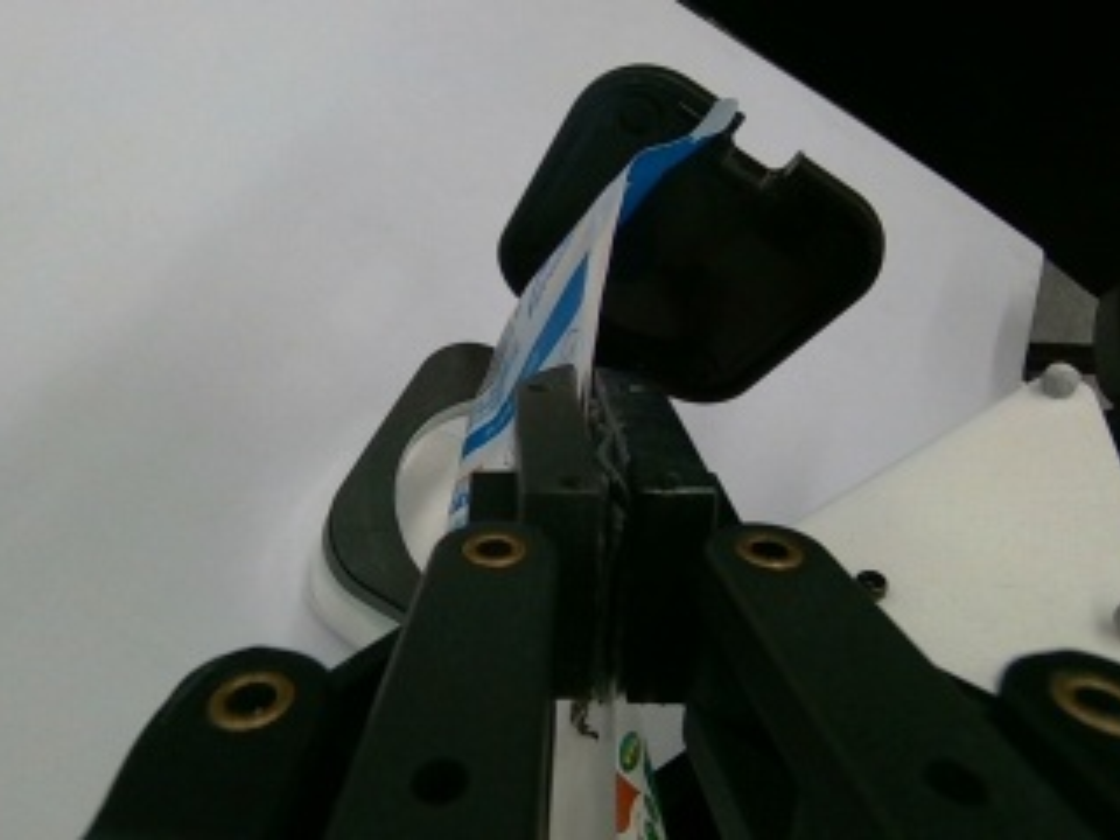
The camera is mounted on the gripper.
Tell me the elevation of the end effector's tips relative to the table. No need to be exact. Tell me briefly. The tips are 16 cm up.
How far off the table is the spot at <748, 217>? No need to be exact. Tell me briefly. It's 15 cm up.
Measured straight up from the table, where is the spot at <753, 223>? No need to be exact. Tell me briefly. It's 15 cm up.
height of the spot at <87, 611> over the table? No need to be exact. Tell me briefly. Its height is 0 cm.
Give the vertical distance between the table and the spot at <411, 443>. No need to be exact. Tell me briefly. Its height is 8 cm.
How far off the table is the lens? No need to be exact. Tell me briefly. It's 26 cm up.
